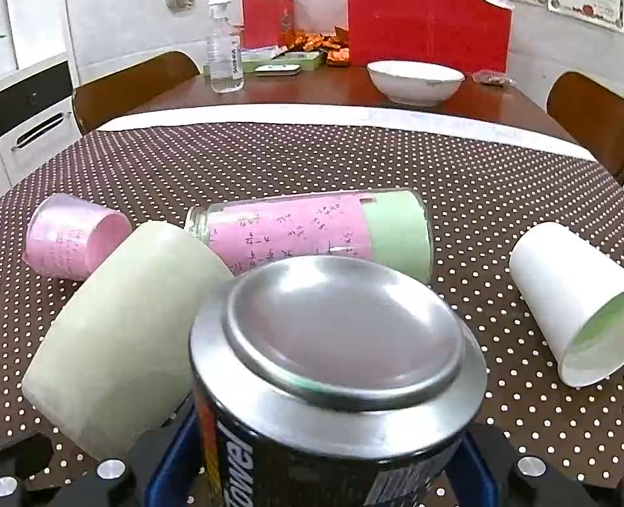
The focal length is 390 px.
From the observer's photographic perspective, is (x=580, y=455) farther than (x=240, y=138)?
No

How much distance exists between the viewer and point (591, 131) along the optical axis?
672mm

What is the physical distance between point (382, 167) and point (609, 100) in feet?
2.150

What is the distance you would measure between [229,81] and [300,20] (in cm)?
49.7

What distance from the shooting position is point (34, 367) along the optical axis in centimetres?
13.0

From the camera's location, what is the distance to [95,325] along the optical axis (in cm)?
14.3

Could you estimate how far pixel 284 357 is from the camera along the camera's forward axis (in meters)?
0.070

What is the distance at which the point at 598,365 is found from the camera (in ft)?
0.598

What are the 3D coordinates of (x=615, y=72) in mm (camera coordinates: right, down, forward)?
(945, -609, 863)

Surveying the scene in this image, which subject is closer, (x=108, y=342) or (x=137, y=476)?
(x=137, y=476)

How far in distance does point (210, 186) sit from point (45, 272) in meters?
0.184

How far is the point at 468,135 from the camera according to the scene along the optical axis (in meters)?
0.480

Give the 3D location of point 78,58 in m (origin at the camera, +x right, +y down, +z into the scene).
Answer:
(-0.907, -0.786, 1.200)

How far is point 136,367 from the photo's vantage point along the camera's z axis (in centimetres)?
14.2

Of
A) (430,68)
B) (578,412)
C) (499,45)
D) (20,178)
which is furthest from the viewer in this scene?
(20,178)

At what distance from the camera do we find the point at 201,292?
0.170 m

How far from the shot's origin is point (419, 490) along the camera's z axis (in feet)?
0.240

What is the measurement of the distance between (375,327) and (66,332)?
0.133 metres

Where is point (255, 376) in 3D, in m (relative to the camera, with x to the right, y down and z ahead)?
(-0.011, 0.022, 0.069)

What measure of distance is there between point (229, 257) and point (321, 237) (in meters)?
0.048

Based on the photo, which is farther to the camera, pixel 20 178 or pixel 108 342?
pixel 20 178

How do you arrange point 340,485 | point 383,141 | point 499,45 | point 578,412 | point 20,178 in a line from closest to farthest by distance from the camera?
point 340,485 < point 578,412 < point 383,141 < point 499,45 < point 20,178

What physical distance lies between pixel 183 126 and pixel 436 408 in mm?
576
